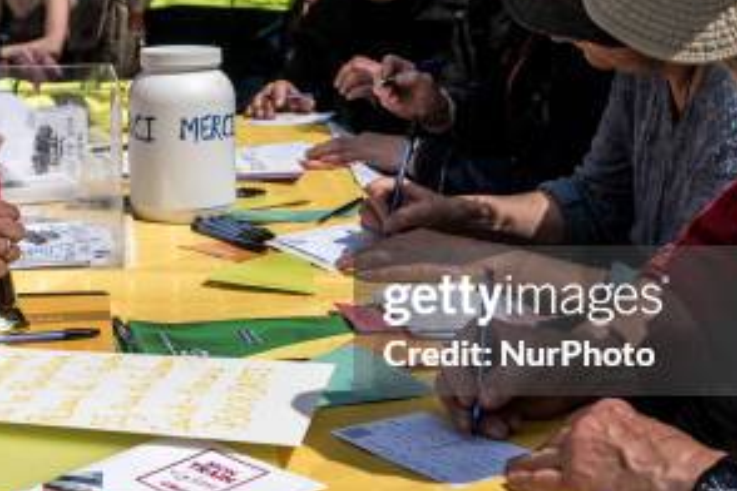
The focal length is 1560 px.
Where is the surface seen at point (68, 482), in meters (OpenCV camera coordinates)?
(-0.30, 0.24, 1.57)

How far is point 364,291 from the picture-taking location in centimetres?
237

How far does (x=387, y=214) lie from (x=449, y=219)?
4.3 inches

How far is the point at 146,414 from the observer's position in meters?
1.75

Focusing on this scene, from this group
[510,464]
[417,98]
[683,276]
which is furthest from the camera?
[417,98]

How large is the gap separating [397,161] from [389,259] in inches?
38.9

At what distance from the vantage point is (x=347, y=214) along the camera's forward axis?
294cm

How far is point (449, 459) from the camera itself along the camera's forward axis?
5.63ft

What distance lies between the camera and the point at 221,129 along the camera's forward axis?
287cm

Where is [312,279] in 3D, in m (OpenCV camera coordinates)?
(-0.09, 0.05, 2.44)

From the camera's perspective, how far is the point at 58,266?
2499 mm

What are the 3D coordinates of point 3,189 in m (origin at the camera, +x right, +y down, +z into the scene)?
(-0.62, -0.09, 2.61)

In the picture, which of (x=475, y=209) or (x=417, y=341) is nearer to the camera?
(x=417, y=341)

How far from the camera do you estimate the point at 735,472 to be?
5.03 ft

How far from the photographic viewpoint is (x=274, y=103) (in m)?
4.18

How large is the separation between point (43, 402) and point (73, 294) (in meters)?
0.53

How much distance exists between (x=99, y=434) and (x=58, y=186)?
1.01 meters

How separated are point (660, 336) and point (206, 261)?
846 mm

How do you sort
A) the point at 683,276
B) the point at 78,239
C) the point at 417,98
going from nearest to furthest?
the point at 683,276
the point at 78,239
the point at 417,98

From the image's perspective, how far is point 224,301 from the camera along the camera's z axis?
2.33 meters

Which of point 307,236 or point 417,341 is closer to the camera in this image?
point 417,341

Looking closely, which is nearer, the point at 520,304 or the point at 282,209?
the point at 520,304

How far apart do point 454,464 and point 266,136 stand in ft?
7.27
